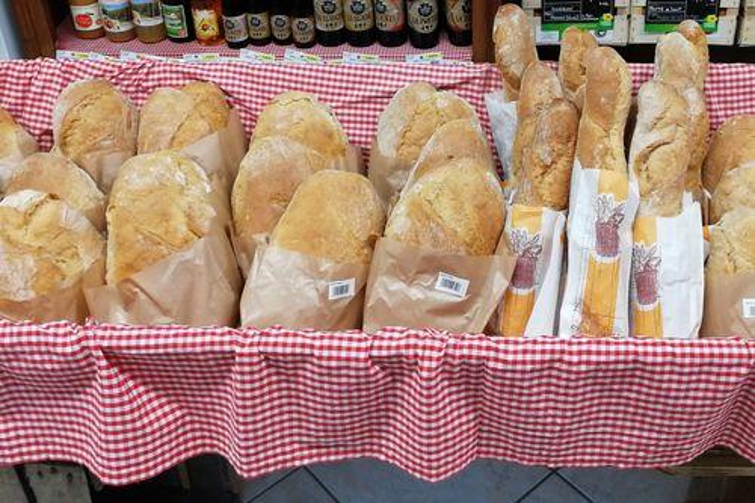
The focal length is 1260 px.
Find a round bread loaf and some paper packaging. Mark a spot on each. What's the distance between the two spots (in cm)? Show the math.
Round bread loaf: pixel (156, 212), depth ≈ 212.1 cm
Paper packaging: pixel (598, 254), depth ≈ 198.8 cm
Offset across the image ≈ 72.2 cm
Depth offset = 212.1 − 198.8 = 13.3 cm
Straight-line distance = √(offset across the image² + depth offset²) = √(72.2² + 13.3²) = 73.4 cm
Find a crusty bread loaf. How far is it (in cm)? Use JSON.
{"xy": [660, 148], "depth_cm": 204.3}
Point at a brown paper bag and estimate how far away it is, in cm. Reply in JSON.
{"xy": [434, 289], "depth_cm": 201.9}
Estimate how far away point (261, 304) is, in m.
2.04
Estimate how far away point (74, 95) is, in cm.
242.6
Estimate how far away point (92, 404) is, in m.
1.94
